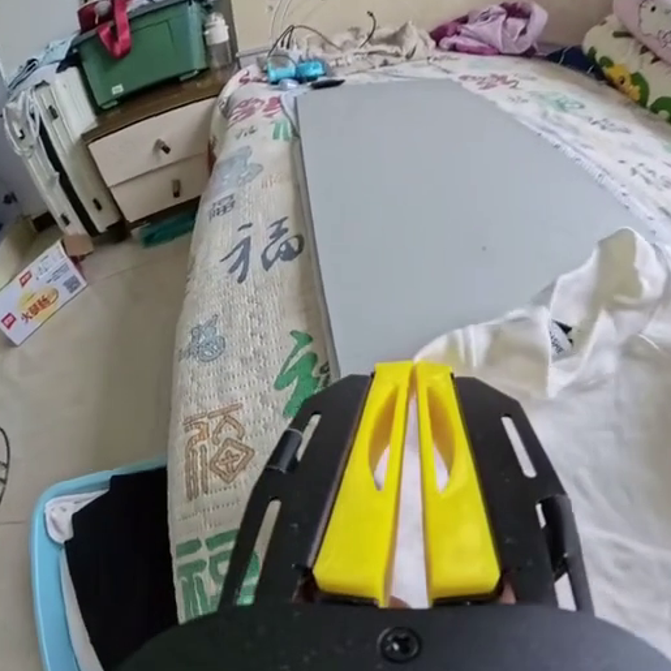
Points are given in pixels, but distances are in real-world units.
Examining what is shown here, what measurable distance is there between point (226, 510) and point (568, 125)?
3.253ft

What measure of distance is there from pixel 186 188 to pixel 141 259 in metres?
0.358

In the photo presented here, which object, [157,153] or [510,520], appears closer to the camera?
[510,520]

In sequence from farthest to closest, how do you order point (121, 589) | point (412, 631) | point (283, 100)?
point (283, 100) > point (121, 589) > point (412, 631)

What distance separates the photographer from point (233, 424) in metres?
0.326

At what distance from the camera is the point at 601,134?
64.4 centimetres

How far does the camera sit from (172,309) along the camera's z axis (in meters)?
1.259

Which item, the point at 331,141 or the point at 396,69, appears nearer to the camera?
the point at 331,141

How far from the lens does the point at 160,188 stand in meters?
1.327

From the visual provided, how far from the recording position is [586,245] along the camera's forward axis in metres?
0.379

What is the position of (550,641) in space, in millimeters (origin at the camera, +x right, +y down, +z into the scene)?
(30, 46, 36)

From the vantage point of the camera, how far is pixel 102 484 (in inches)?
19.98

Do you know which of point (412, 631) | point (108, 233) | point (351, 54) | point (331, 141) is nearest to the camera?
point (412, 631)

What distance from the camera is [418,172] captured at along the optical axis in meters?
0.526

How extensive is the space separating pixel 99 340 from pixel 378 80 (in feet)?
4.242

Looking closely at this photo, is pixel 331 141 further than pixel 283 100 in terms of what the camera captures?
No

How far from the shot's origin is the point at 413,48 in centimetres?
114.7

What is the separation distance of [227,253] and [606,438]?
498 mm

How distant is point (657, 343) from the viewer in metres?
0.266

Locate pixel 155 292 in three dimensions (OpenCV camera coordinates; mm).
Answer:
(-689, -166, 1330)

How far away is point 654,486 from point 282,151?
77.2cm

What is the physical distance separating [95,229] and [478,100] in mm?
1621

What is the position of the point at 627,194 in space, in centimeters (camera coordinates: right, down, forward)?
(47.1, -24.8, 45.5)
